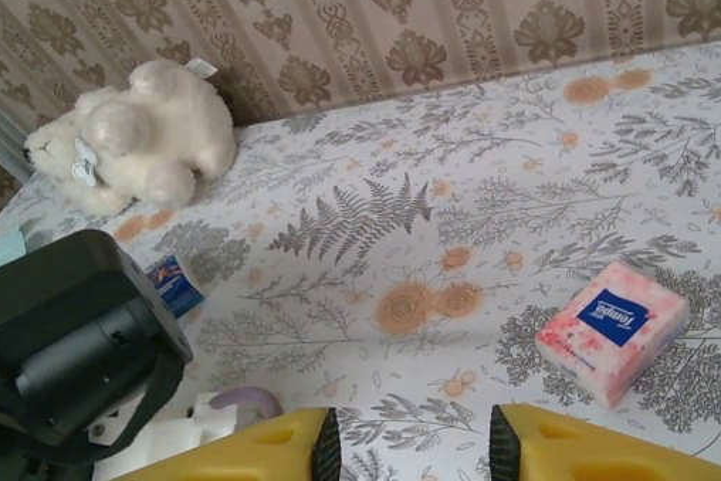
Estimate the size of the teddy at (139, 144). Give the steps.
True size ≈ 20.9 cm
Endpoints: (69, 198), (214, 88)
Size in the image = √((214 − 69)² + (198 − 88)²) = 182 px
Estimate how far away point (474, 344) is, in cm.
37.3
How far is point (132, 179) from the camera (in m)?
0.580
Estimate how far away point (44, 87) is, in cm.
74.1
